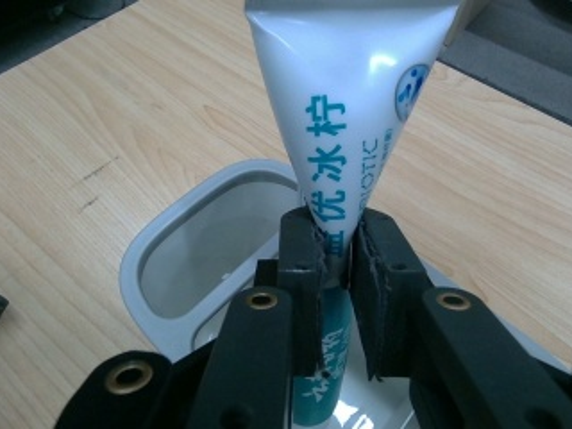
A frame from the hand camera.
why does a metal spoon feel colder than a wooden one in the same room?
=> metal conducts heat away from your hand faster than wood does, so it feels colder even at the same temperature.
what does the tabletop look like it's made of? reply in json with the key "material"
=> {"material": "wood"}
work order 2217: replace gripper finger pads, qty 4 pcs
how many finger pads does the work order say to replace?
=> the work order says to replace 4 pcs.
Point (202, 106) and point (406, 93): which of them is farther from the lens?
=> Point (202, 106) is deeper.
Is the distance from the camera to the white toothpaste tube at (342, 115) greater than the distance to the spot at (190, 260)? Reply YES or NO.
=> NO
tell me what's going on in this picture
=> a black gripper is holding a white and teal tube upright over a pale grey plastic container on a light wooden table.
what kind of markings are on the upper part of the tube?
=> it has teal chinese characters running along it, plus some smaller lettering and a round blue logo.
